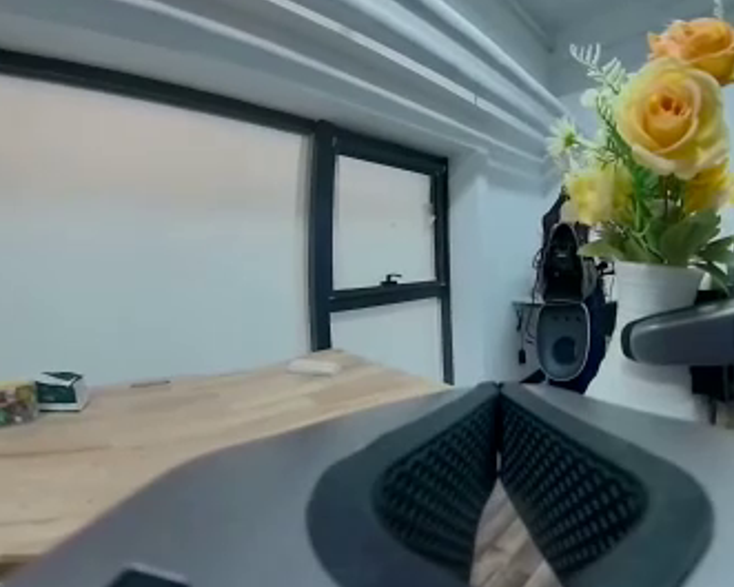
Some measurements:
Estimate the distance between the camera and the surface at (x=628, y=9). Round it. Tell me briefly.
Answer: Approximately 151 cm.
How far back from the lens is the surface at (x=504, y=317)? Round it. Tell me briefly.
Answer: The surface at (x=504, y=317) sits about 215 cm away.
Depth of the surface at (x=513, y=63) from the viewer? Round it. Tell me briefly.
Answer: I'd estimate 119 cm.
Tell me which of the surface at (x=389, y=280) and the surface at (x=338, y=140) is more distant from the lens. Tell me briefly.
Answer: Looks like the surface at (x=389, y=280).
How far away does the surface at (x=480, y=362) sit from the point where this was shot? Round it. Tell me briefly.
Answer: Maybe 203 cm.
